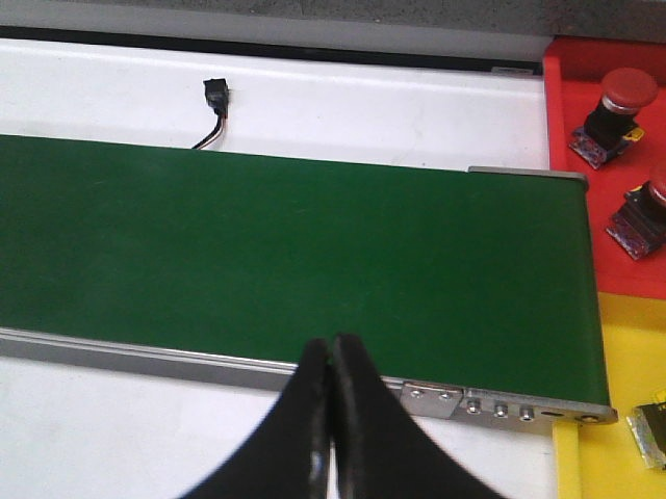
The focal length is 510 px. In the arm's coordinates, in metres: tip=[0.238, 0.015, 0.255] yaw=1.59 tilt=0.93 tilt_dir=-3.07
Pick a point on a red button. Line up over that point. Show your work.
Red button: at (630, 87)
Spot straight below the gripper: (366, 485)
Error right in the image ≈ 0.205 m
Error up in the image ≈ 0.258 m
Image right, in the arm's axes = (cos(yaw), sin(yaw)) = (cos(1.59), sin(1.59)) = (-0.019, 1.000)
Image up, in the arm's axes = (-sin(yaw), cos(yaw)) = (-1.000, -0.019)
Move = error right · image right + error up · image up = 0.205 · (-0.019, 1.000) + 0.258 · (-1.000, -0.019) = (-0.262, 0.200) m
Goal = tip + move = (0.238, 0.015) + (-0.262, 0.200) = (-0.024, 0.215) m
Length of the move = √((-0.262)² + 0.200²) = 0.330 m
Already lined up (within 0.02 m)? 0.330 ≥ 0.02, so no
